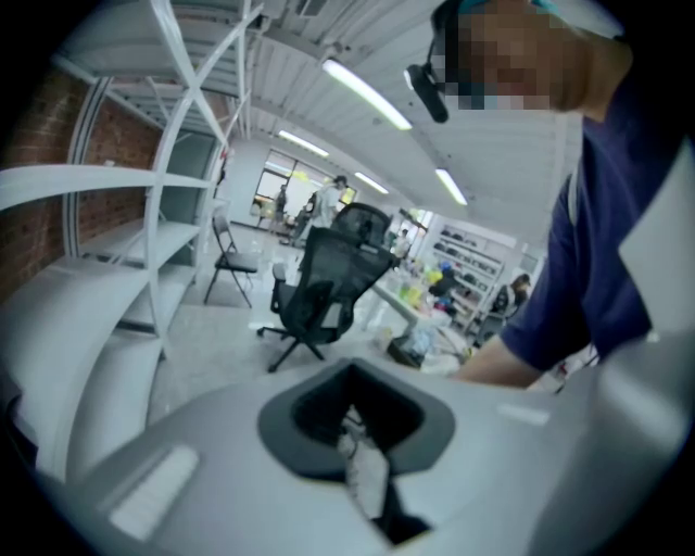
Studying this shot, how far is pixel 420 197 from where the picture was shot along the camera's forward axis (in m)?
4.429

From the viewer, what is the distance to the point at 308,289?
0.827m

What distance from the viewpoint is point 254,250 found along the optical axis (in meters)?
2.939

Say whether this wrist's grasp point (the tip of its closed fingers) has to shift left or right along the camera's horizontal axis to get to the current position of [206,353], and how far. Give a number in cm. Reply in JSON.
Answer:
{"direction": "left", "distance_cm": 92.8}

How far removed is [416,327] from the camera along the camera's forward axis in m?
0.817

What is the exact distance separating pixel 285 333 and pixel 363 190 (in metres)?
4.895

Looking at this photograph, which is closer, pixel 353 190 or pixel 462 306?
pixel 462 306

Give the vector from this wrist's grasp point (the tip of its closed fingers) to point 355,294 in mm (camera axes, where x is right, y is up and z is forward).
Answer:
(38, -54, 886)

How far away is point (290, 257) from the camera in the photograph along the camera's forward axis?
10.951ft

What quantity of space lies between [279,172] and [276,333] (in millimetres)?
4822

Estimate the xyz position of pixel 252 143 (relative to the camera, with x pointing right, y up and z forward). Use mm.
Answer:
(-2646, 3705, 3404)

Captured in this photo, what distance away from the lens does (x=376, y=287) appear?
1087 mm

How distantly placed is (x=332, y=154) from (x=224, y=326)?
4.201m

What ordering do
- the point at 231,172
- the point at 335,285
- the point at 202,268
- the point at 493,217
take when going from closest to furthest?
the point at 335,285 → the point at 202,268 → the point at 493,217 → the point at 231,172

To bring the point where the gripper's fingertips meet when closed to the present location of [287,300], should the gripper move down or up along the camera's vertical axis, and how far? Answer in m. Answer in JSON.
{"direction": "down", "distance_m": 0.096}

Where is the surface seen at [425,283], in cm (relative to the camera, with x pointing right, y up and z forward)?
(52.5, -4.5, 105.7)

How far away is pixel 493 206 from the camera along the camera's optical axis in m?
2.673

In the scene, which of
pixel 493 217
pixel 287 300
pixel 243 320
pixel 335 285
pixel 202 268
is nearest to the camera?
pixel 335 285

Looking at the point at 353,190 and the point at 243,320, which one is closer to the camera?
the point at 243,320

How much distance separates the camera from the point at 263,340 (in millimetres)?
1160

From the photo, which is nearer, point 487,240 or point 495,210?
point 495,210

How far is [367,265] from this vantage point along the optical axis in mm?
836

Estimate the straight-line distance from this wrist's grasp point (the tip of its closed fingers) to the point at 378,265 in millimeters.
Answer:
773

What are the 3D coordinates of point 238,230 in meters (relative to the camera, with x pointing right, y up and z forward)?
(-2.887, 1.230, 3.764)

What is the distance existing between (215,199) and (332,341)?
3.585 meters

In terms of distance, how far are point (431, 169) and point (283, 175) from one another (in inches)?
157.54

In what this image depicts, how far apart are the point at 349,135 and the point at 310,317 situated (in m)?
3.546
